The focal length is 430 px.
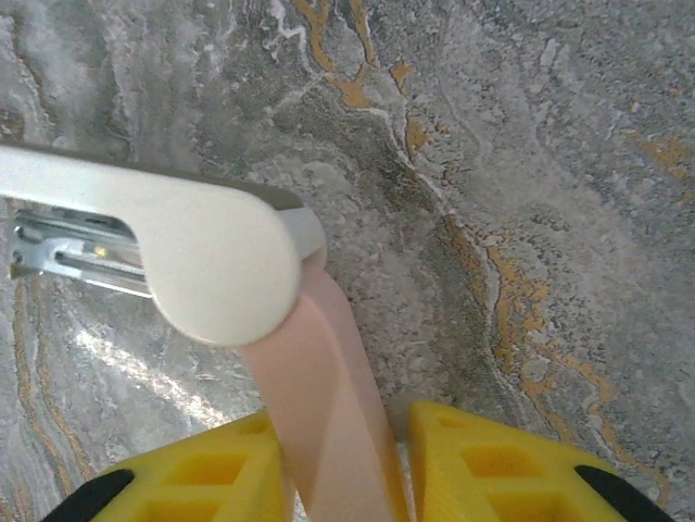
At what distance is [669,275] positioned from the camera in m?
0.084

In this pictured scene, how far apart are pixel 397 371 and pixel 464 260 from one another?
0.093ft

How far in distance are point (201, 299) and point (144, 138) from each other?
1.85 inches

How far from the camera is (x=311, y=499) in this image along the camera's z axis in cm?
7.6

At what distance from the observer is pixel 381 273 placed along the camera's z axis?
9.1 cm

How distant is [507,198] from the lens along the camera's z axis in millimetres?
86

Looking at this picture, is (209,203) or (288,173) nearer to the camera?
(209,203)

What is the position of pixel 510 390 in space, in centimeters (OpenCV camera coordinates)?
(3.5, 2.8, 9.1)

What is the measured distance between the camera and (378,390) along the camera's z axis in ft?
0.309

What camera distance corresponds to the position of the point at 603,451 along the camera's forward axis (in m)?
0.091

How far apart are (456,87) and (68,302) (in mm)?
100

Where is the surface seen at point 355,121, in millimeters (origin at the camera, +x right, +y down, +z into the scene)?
(1, -29, 87)

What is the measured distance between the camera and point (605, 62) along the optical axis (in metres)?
0.080

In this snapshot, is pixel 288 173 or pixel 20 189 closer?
pixel 20 189

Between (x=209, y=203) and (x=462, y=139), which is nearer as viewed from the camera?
(x=209, y=203)

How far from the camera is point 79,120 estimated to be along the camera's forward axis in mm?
94

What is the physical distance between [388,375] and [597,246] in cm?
5.1
